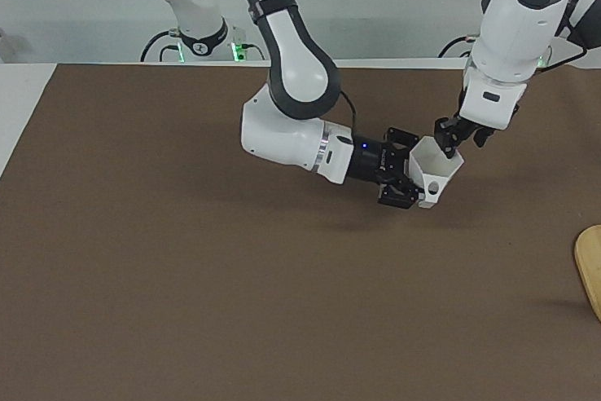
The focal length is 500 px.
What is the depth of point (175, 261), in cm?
93.6
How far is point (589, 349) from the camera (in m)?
0.856
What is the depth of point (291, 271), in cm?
92.7
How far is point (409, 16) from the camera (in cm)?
189.4
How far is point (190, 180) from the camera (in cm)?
104.2
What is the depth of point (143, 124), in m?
1.129
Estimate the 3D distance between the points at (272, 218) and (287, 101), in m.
0.358
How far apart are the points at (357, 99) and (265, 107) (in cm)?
42.6
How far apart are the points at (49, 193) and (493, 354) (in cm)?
90.9
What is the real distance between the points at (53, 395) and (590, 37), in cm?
95.3
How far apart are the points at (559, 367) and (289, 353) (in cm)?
45.3
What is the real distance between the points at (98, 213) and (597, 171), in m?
1.031
